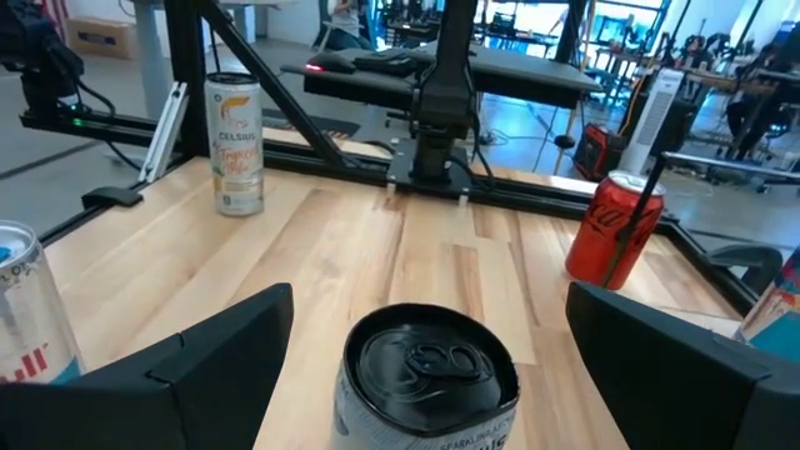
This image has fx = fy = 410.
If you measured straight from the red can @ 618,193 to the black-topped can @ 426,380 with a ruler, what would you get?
356 mm

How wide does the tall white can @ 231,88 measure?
55 mm

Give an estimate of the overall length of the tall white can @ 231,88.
157 mm

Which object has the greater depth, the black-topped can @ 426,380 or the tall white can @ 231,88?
the tall white can

